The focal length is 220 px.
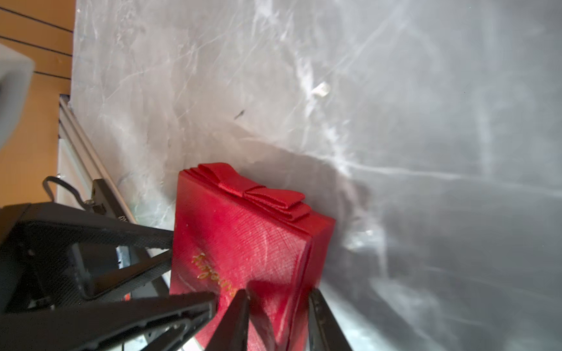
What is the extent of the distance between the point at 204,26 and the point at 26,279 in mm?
165

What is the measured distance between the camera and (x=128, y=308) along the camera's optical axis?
3.24 inches

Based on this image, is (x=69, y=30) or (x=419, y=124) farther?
(x=69, y=30)

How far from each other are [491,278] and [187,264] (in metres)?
0.13

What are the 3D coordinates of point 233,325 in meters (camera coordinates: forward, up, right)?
(0.072, -0.047, -0.016)

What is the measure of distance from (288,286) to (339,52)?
0.313 feet

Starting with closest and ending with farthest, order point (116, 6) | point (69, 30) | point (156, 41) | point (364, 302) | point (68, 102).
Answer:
point (364, 302) → point (156, 41) → point (116, 6) → point (69, 30) → point (68, 102)

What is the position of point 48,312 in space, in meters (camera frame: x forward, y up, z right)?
(0.070, -0.042, -0.077)

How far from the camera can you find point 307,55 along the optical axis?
108 millimetres

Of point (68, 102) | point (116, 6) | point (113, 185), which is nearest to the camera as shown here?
point (116, 6)

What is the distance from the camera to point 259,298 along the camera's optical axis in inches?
3.53

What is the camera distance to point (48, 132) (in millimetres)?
387

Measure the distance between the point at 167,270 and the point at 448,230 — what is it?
154 mm

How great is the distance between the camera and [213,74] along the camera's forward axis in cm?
14.7

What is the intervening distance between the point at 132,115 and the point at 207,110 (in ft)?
0.40

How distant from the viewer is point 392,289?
0.09 meters

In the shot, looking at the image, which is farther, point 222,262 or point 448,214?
point 222,262

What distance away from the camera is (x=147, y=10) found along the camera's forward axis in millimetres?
189

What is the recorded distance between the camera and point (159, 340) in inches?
3.84

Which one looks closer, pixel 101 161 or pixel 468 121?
pixel 468 121

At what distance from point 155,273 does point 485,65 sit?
7.31 inches

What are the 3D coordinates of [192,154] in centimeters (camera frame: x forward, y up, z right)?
(16.8, 1.5, -6.8)

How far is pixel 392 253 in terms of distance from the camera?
0.09 metres
